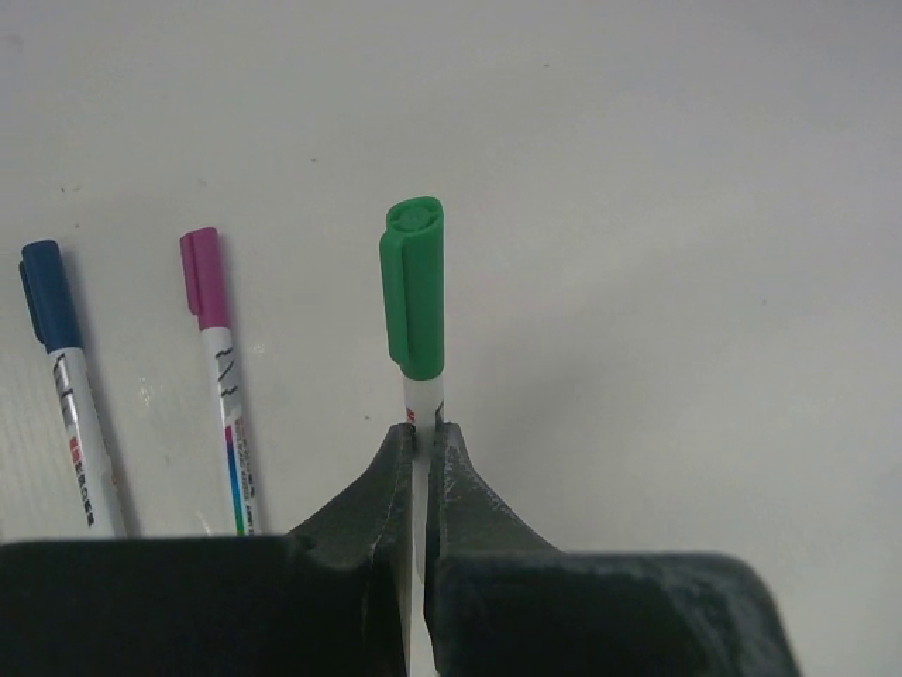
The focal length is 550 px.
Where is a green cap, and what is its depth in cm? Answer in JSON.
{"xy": [412, 254], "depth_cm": 10.6}
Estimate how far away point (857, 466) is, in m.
0.257
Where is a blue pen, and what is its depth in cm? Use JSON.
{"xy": [42, 271], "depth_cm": 19.4}
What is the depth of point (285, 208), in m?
0.230
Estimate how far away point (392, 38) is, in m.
0.266
